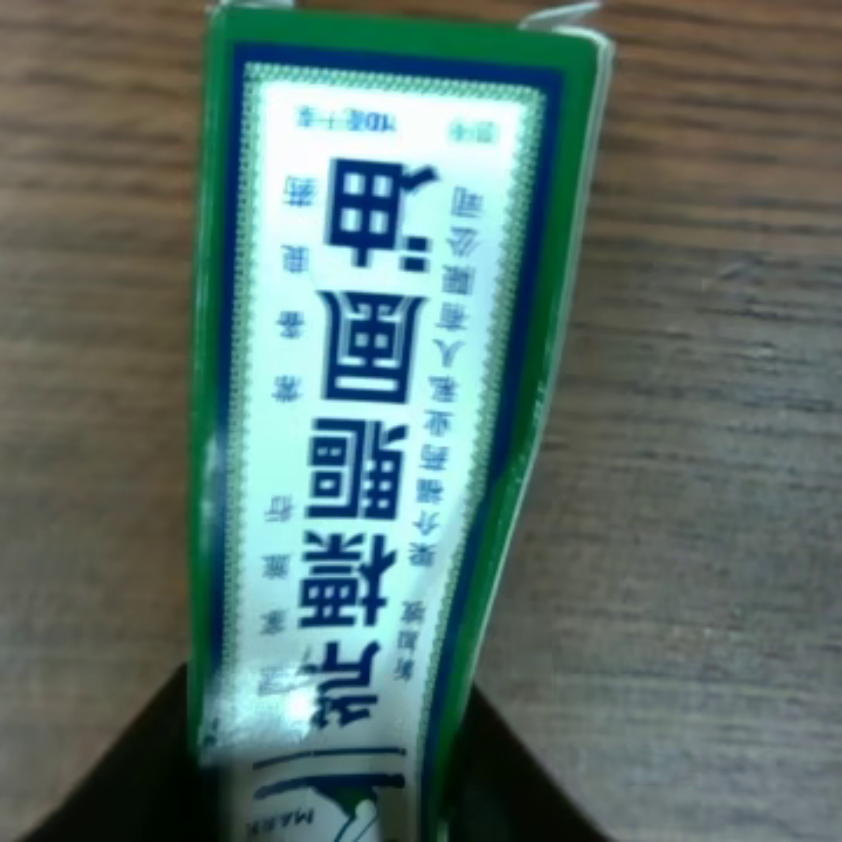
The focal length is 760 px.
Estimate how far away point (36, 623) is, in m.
0.099
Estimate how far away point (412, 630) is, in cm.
7.4
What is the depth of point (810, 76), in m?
0.090
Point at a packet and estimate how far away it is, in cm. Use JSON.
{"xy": [403, 129], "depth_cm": 6.4}
